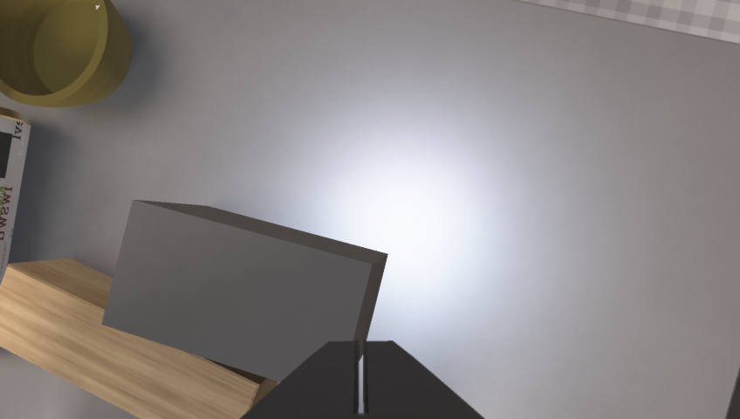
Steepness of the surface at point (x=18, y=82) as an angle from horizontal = 78°
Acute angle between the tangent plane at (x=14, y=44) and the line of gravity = 16°
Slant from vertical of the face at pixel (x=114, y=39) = 10°
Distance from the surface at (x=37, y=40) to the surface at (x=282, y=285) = 8 in
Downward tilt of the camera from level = 81°
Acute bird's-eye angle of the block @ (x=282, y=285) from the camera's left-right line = 14°
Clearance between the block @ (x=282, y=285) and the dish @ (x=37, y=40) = 3 in
